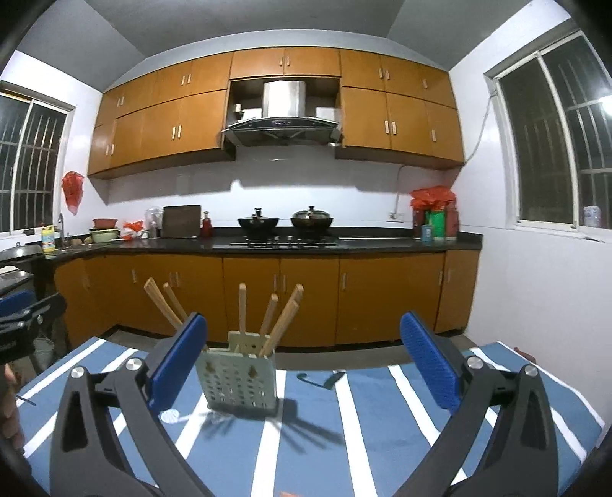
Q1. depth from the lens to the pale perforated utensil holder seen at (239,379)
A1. ~0.32 m

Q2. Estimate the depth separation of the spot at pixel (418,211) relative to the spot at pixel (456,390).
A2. ~1.83 m

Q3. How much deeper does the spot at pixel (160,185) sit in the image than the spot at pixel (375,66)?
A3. ~0.47 m

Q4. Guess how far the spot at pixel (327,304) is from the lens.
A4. ~1.52 m

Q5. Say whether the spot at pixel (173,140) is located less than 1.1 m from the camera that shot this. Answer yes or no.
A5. no

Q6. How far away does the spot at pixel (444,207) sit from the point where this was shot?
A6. ~1.75 m

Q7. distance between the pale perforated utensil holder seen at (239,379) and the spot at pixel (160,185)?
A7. ~2.26 m

